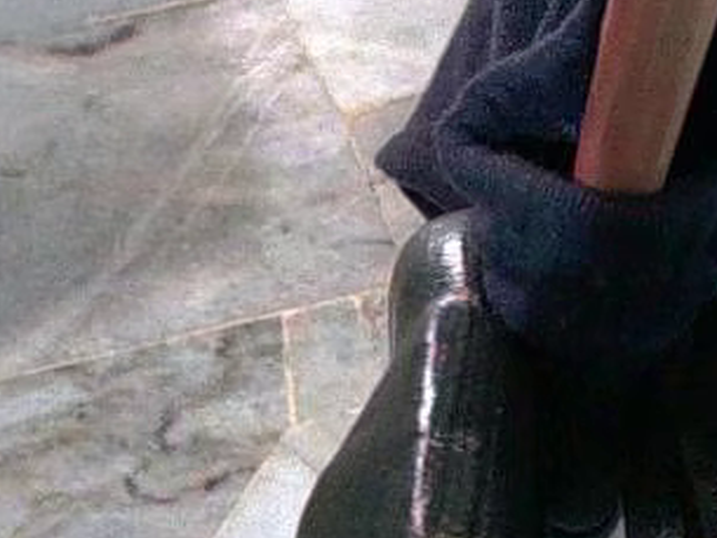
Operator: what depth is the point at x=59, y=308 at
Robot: 82.4 centimetres
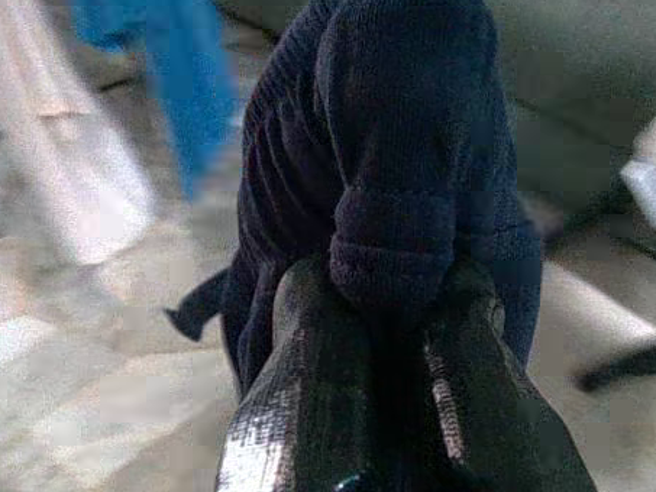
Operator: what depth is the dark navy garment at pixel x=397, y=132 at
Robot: 7.4 centimetres
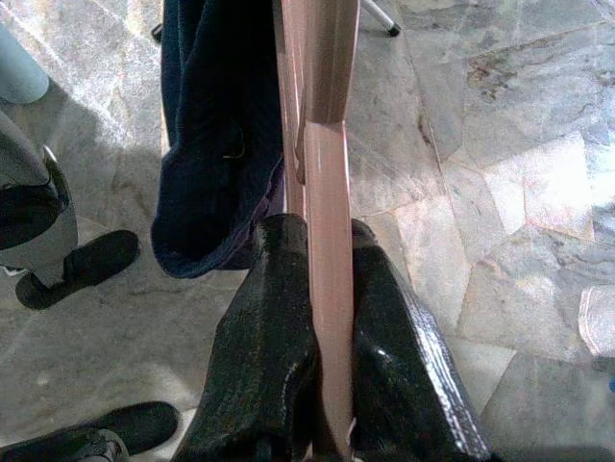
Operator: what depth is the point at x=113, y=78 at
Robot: 79.2 centimetres
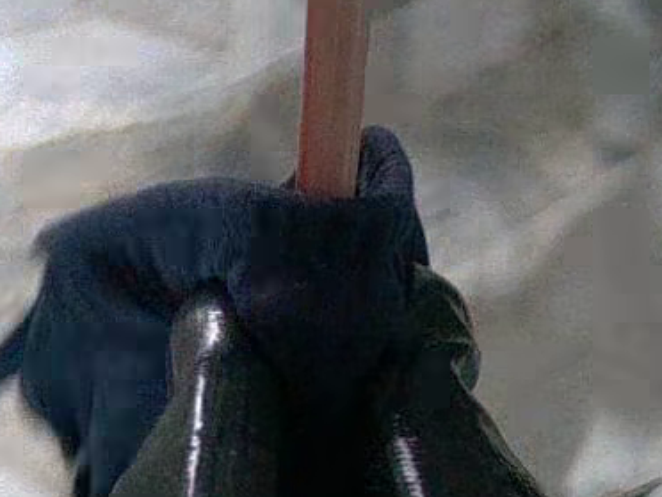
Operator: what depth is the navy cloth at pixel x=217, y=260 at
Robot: 8.2 centimetres
